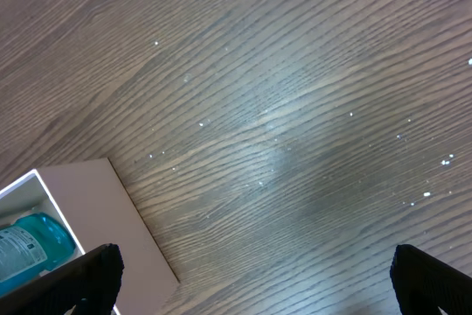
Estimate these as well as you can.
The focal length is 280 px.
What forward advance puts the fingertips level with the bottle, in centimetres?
Around 17.3 cm
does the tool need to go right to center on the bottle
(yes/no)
No
